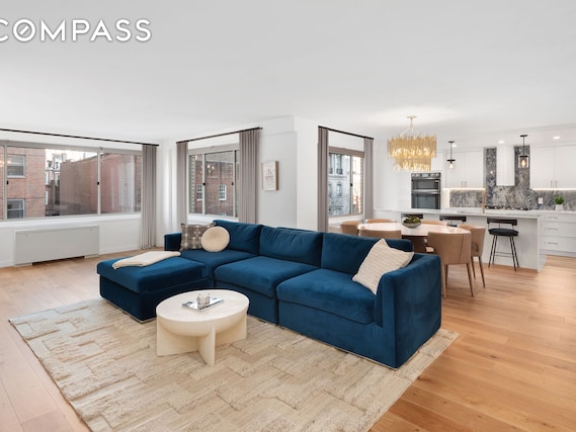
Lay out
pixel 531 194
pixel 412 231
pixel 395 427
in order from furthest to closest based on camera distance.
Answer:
pixel 531 194, pixel 412 231, pixel 395 427

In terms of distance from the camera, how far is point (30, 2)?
227 cm

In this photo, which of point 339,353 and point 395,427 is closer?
point 395,427

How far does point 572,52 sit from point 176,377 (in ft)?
13.7

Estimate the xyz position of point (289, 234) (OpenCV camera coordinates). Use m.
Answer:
(0.01, 0.23, 4.37)

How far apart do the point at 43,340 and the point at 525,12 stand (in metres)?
4.63

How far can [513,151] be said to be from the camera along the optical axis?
7.60m

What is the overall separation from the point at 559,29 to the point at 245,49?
240 centimetres

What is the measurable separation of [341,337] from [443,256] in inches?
85.2

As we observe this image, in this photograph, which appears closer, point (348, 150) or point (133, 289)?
point (133, 289)

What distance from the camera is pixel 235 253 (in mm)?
4674

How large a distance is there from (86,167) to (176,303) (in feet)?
18.9

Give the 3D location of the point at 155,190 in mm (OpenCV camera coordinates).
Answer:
(-3060, -584, 8221)

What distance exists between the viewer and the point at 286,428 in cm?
203

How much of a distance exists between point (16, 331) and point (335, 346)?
3049mm

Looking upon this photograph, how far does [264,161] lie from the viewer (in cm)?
616

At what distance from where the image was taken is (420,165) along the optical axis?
17.2 feet

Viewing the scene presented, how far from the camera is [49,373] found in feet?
8.70

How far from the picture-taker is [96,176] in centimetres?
758

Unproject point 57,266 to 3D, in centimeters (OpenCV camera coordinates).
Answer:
(-407, 89, 631)

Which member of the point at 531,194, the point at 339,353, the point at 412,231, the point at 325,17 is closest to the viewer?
the point at 325,17

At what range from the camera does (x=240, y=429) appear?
202cm

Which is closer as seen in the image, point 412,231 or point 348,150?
point 412,231
